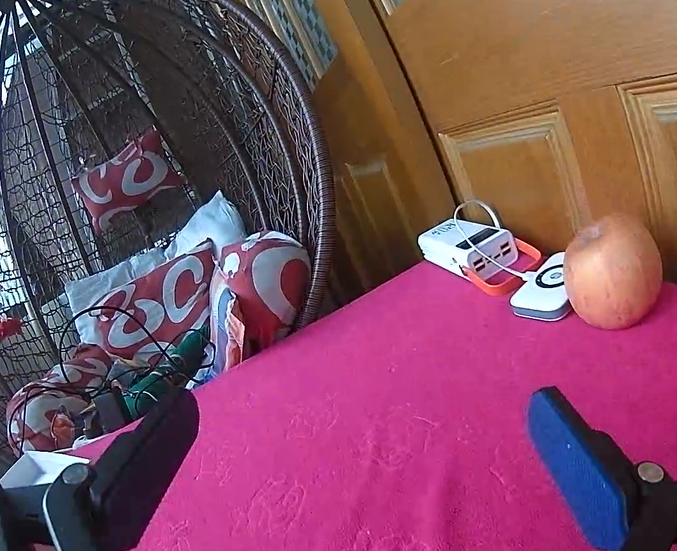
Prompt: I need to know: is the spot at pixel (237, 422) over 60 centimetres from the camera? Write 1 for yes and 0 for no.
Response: 0

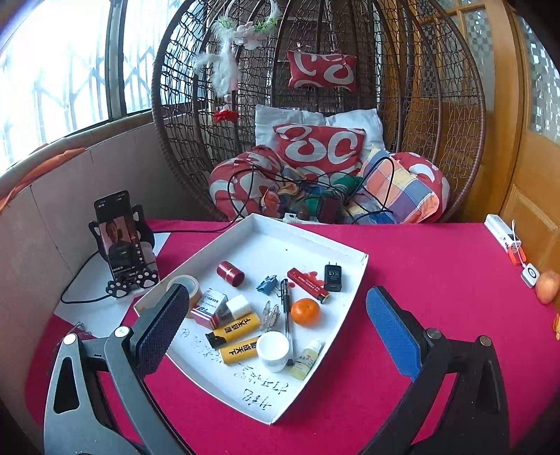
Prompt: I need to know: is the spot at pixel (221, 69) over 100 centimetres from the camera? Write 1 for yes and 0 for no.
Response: 0

